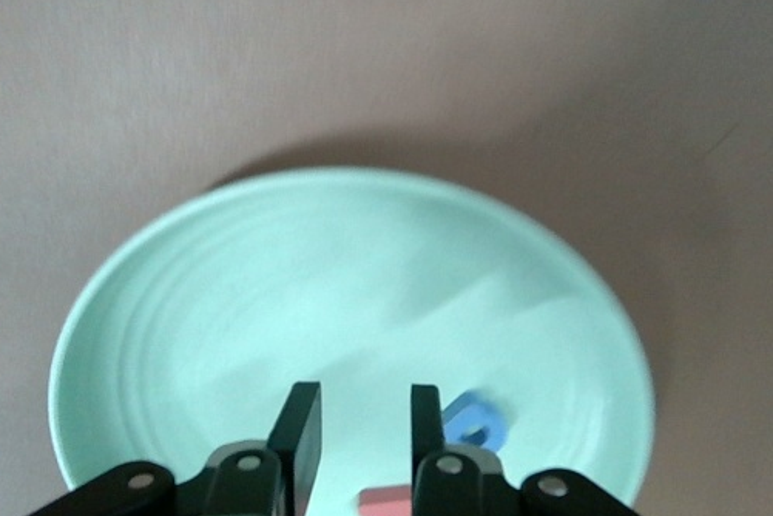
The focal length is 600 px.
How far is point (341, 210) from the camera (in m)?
0.191
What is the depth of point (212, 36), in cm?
17.8
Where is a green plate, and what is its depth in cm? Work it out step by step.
Position in the image: (367, 281)
Opposite edges: (53, 370), (647, 370)
Apparent size = 647 − 53 = 594 px
Physical size ≈ 18.6 cm
Depth = focal length × physical size / apparent size = 600 × 18.6 / 594 = 18.8 cm
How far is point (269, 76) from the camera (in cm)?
18.2
